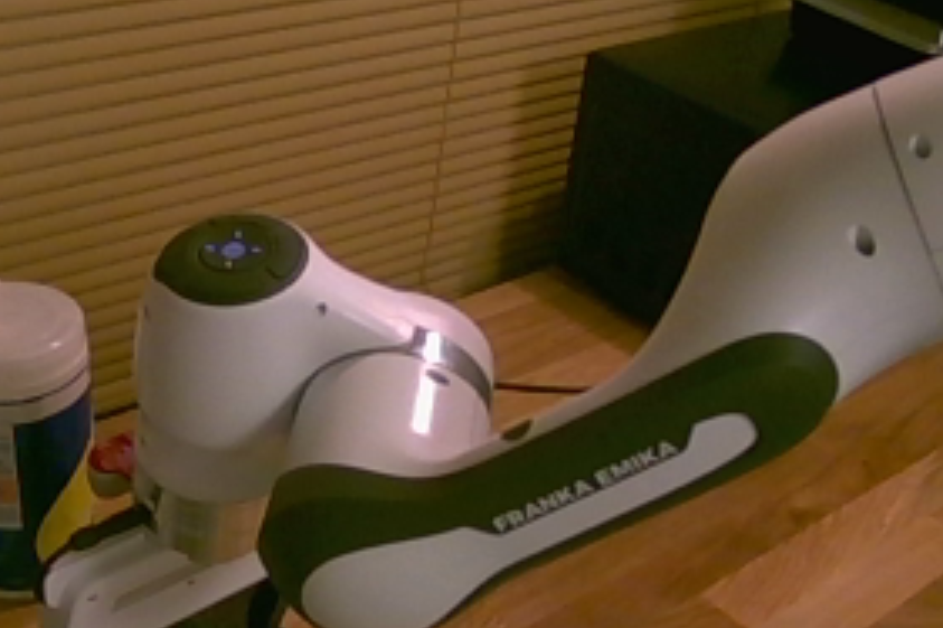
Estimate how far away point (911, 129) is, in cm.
51.0
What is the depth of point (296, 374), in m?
0.632
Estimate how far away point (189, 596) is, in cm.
75.6
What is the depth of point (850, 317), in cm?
52.2
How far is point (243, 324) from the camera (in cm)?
59.8
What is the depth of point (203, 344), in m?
0.604
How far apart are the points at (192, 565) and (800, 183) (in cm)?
38.7
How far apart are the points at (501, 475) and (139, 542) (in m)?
0.246
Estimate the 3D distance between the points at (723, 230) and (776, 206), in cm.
2.4
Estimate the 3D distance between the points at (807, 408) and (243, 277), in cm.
24.9
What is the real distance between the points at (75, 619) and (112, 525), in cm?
5.5
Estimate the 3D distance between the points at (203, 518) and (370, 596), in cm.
14.2
